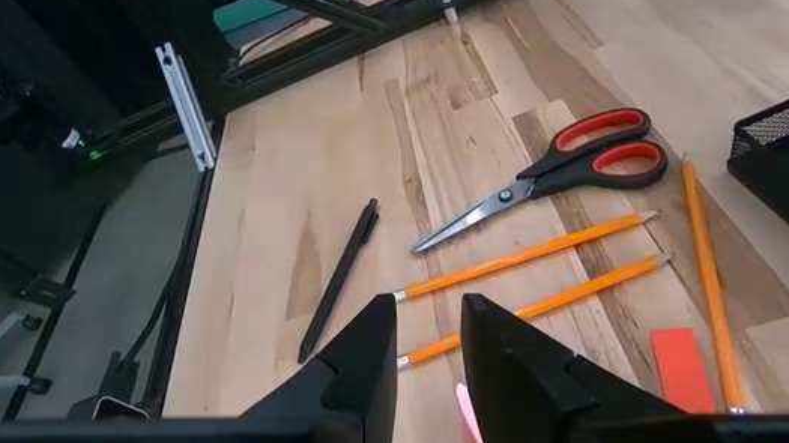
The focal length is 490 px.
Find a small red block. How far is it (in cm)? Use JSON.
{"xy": [681, 362], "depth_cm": 24.3}
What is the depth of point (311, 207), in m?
0.443
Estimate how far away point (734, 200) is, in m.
0.292
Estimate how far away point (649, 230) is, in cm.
30.1
